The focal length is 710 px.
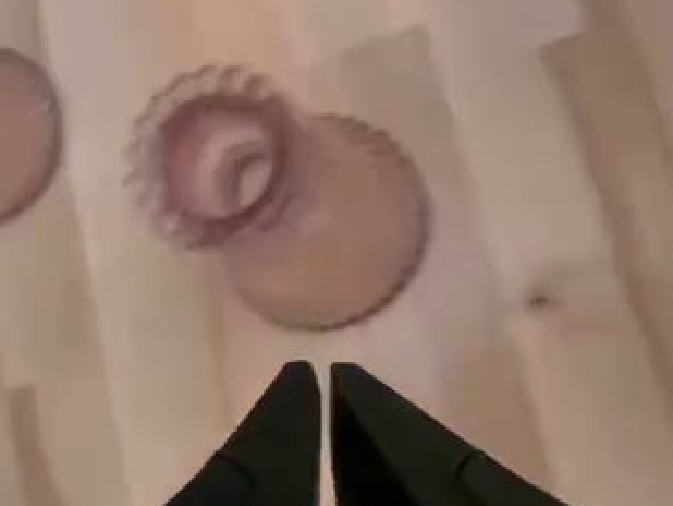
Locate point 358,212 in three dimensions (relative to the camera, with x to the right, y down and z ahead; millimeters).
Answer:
(6, -12, 209)

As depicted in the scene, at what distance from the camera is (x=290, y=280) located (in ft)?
0.695

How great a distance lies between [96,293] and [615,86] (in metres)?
0.180

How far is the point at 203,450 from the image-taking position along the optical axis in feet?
0.754

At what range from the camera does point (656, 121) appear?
0.696 feet

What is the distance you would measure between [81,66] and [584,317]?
194 mm

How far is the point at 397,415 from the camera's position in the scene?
0.085 meters

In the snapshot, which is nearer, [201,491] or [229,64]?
[201,491]

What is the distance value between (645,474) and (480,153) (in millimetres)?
103

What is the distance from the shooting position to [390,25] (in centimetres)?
23.3

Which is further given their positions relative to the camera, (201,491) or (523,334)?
(523,334)

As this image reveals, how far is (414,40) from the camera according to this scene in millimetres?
231

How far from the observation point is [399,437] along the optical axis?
7.9cm

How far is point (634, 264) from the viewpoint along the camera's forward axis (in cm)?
20.8

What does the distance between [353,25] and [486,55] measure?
4.4 cm

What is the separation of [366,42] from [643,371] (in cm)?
13.0

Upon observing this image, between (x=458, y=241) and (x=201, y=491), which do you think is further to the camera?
(x=458, y=241)

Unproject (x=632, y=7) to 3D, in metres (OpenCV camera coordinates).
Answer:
(0.086, -0.071, 0.217)

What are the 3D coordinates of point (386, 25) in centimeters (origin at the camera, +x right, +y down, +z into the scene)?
(1.5, -7.3, 23.4)

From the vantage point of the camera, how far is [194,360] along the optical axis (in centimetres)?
23.5

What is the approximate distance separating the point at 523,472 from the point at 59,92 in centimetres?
20.7
